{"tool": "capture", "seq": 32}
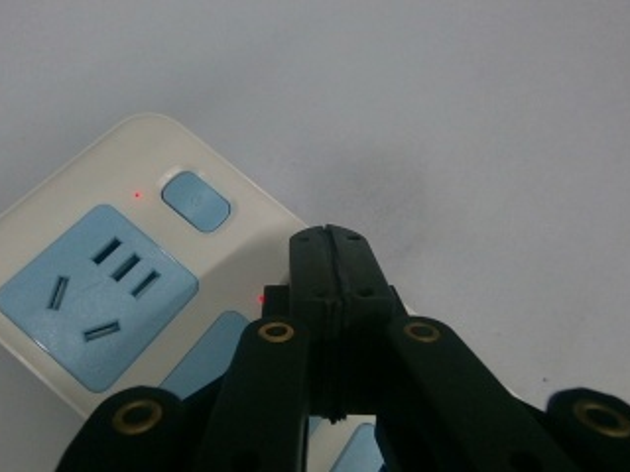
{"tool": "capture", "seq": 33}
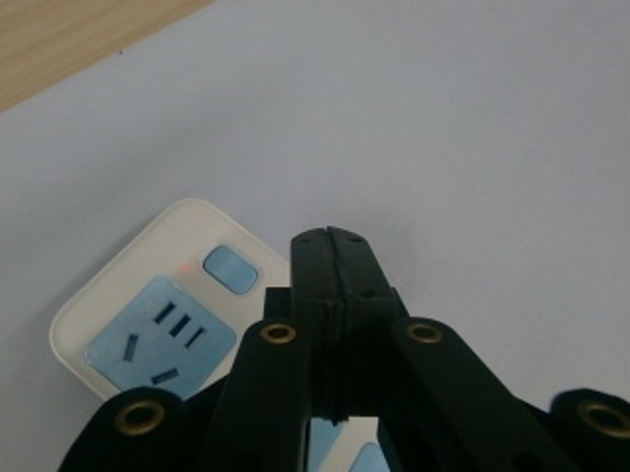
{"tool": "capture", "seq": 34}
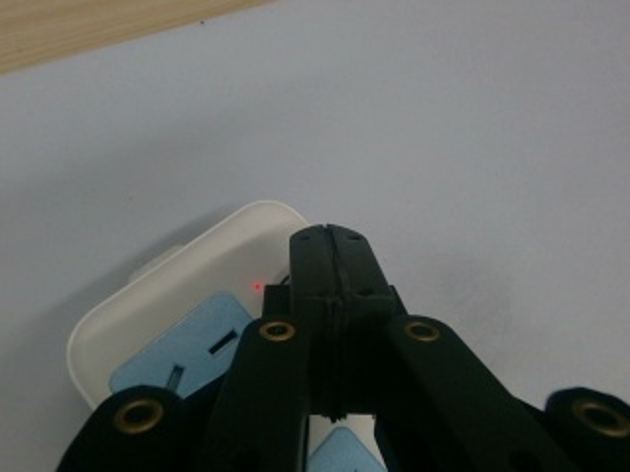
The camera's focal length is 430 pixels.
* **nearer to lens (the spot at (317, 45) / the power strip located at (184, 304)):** the power strip located at (184, 304)
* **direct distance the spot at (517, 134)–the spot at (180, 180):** 16.5 centimetres
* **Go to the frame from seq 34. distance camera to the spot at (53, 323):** 11.6 centimetres
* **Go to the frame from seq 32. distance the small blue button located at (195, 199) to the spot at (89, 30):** 9.9 centimetres
